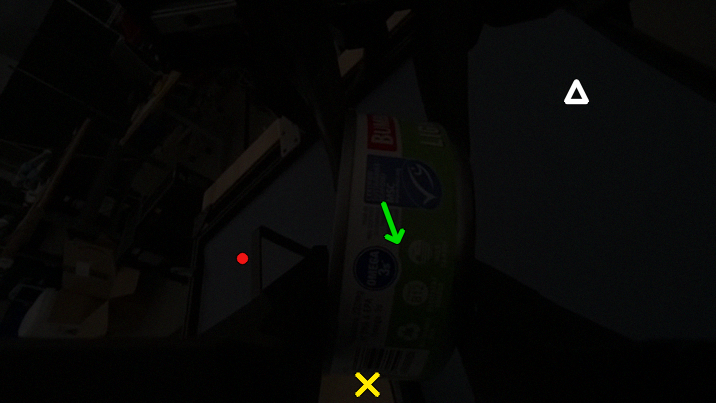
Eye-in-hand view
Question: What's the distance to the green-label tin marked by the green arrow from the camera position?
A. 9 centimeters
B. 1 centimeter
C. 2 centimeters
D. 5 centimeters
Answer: A. 9 centimeters

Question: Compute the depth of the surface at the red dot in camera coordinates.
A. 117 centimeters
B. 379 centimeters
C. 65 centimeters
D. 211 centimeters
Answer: C. 65 centimeters

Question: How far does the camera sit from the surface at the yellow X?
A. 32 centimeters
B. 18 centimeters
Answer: A. 32 centimeters

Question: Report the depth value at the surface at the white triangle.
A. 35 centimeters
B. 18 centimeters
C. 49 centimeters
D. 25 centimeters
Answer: A. 35 centimeters

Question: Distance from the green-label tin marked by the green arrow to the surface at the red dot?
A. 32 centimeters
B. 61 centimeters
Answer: B. 61 centimeters

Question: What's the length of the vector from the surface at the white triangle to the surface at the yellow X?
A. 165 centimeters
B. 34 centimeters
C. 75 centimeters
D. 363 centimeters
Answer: B. 34 centimeters

